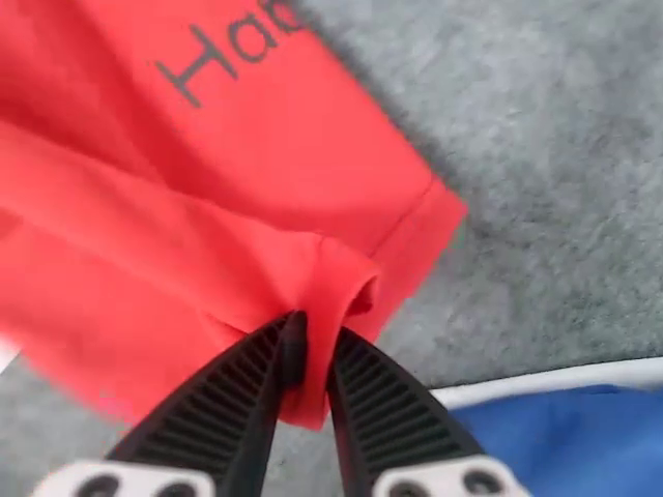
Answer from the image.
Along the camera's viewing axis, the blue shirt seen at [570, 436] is 0.189m out.
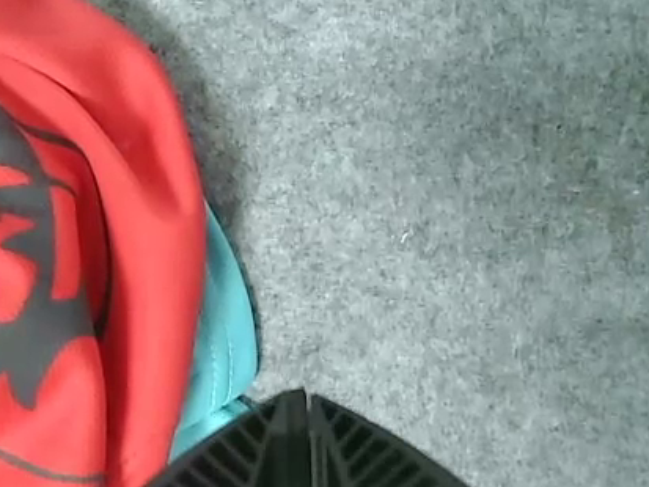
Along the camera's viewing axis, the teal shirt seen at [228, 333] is 0.223m out.
